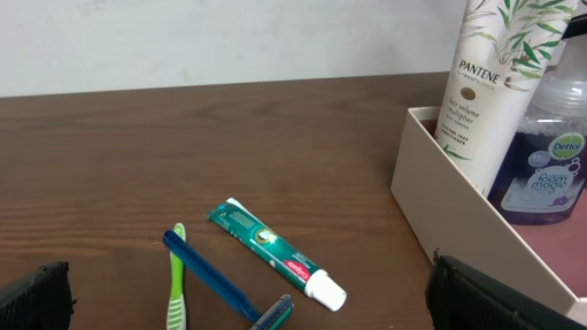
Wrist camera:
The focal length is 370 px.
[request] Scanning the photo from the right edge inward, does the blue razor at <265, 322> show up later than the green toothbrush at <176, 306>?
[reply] no
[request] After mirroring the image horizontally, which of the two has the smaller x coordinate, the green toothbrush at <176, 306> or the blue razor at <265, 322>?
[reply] the blue razor
